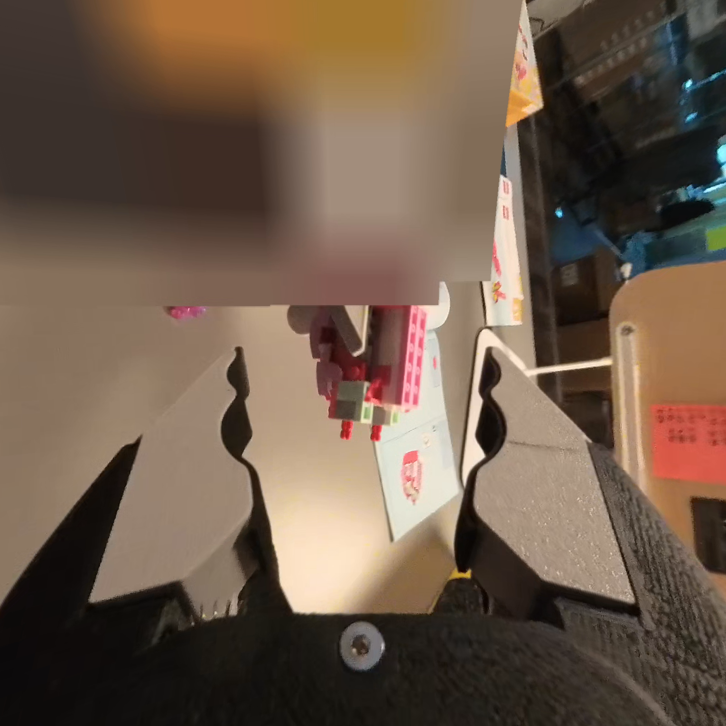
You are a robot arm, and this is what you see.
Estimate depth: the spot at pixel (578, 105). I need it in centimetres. Approximately 350cm.
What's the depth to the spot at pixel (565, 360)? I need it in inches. About 109in.
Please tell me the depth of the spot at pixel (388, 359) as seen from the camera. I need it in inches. 6in from the camera.
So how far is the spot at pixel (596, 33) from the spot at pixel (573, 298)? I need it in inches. ~78in
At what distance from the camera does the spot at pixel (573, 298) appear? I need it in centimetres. It's roughly 286cm from the lens.
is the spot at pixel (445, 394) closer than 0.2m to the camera No
